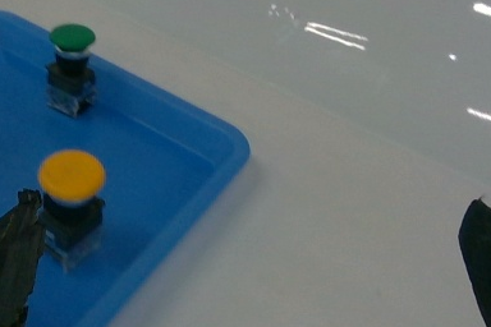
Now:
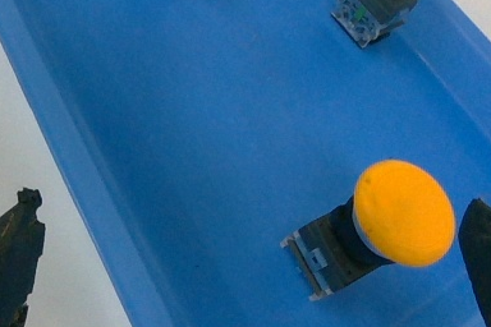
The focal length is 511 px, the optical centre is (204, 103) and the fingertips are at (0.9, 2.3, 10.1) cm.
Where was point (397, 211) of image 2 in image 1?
[64, 174]
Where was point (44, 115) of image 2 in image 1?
out of view
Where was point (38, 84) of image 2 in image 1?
out of view
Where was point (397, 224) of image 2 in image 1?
[65, 180]
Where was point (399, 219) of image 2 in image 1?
[66, 177]
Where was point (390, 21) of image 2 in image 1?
[82, 93]
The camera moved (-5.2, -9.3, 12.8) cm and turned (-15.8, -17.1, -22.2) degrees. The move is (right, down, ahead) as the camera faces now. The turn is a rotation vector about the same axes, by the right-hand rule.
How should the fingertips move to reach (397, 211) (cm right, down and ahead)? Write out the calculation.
Match in image 1: (64, 174)
Lens distortion: small
Without the rotation = (64, 174) rotated by (15.8, 17.1, 22.2) degrees = (228, 7)
Parallax in y = 7 - 211 = -204 px
Pixels from centre = 7 - 103 = -96 px
Depth = (focal length * move down - pixels from centre * move ahead) / parallax = (511 * (-9.3) - (-96) * 12.8) / (-204) = (-4752.3 - (-1228.8)) / (-204) = -3523.5 / (-204) = 17.3 cm
Right of the camera = (x - centre x) * depth / focal length = (397 - 204) * 17.3 / 511 = 6.5 cm
Down from the camera = (y - centre y) * depth / focal length = (211 - 103) * 17.3 / 511 = 3.7 cm
From the fingertips = (right, down, depth) - fingertips = (6.5, 3.7, 17.3) - (0.9, 2.3, 10.1) = (5.6, 1.4, 7.2) cm
Between the fingers? no
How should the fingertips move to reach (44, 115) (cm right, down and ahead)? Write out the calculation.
Match in image 1: out of view, so can't triangulate
Estimated depth ≈ 21.4 cm
Right of the camera = (x - centre x) * depth / focal length = (44 - 204) * 21.4 / 511 = -6.7 cm
Down from the camera = (y - centre y) * depth / focal length = (115 - 103) * 21.4 / 511 = 0.5 cm
From the fingertips = (right, down, depth) - fingertips = (-6.7, 0.5, 21.4) - (0.9, 2.3, 10.1) = (-7.6, -1.8, 11.3) cm
Between the fingers? no
